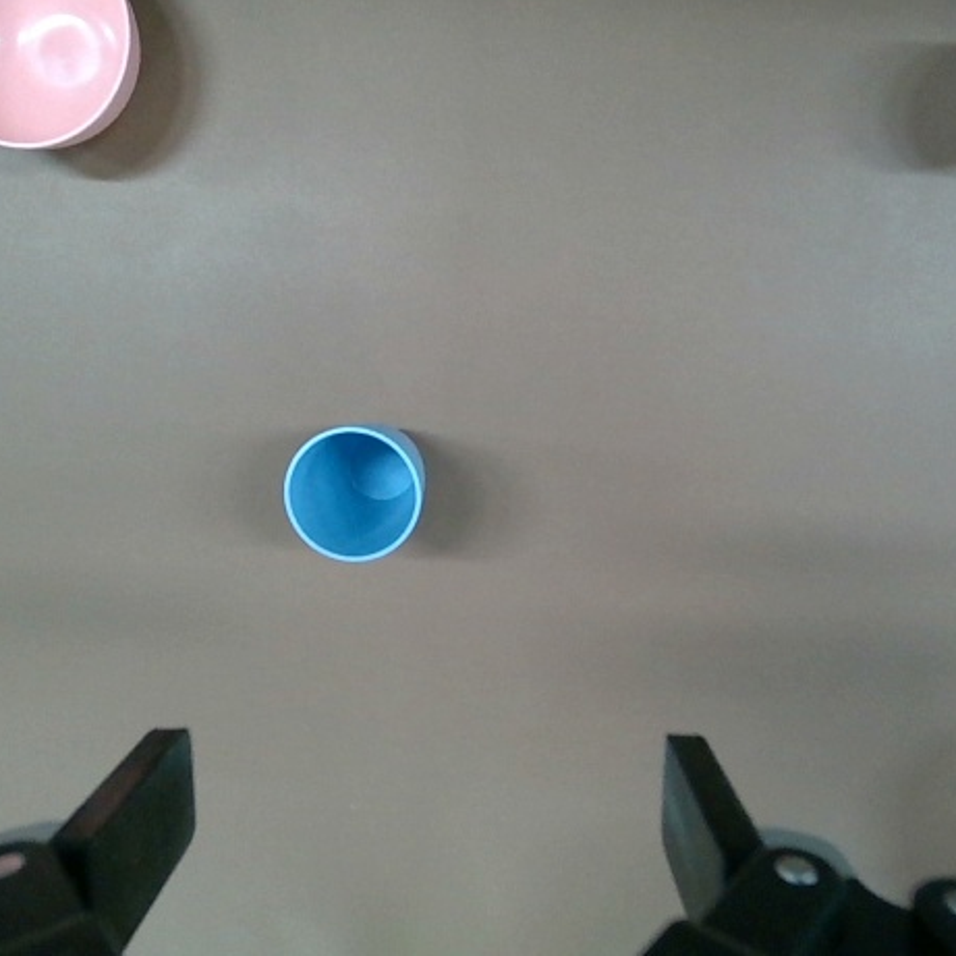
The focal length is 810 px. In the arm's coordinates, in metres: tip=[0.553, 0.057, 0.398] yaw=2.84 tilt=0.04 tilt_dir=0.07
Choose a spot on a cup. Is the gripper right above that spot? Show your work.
Cup: pixel (355, 480)
Going straight down, the gripper lands at: (487, 472)
Offset right in the picture ≈ -0.092 m
Offset up in the picture ≈ -0.004 m
Picture right, in the arm's axes = (cos(yaw), sin(yaw)) = (cos(2.84), sin(2.84)) = (-0.955, 0.297)
Picture up, in the arm's axes = (-sin(yaw), cos(yaw)) = (-0.297, -0.955)
Move = offset right × picture right + offset up × picture up = -0.092 × (-0.955, 0.297) + (-0.004) × (-0.297, -0.955) = (0.089, -0.024) m
New position = tip + move = (0.553, 0.057) + (0.089, -0.024) = (0.642, 0.033) m
Distance to move = √(0.089² + (-0.024)²) = 0.092 m
Lined up (within 0.02 m)? 0.092 ≥ 0.02, so no
